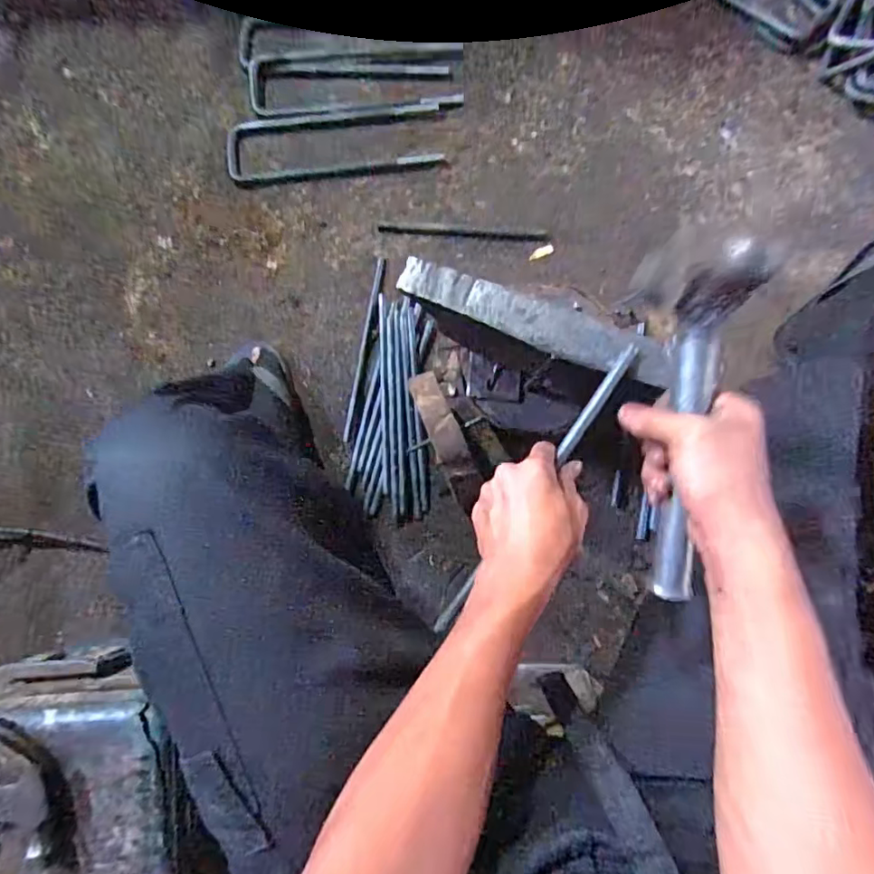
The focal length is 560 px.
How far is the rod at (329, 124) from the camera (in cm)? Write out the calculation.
Edge pixels: (229, 178), (445, 155)
Real span: about 36.7 cm
Apparent span = sqrt((445 - 229)^2 + (178 - 155)^2) = 217 px
Distance from the camera = focal length * real span / apparent span = 560 * 36.7 / 217 = 94.7 cm
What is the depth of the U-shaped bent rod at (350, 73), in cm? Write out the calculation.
Edge pixels: (248, 79), (453, 79)
Real span: about 35.2 cm
Apparent span = 453 - 248 = 205 px
Distance from the camera = focal length * real span / apparent span = 560 * 35.2 / 205 = 96.2 cm
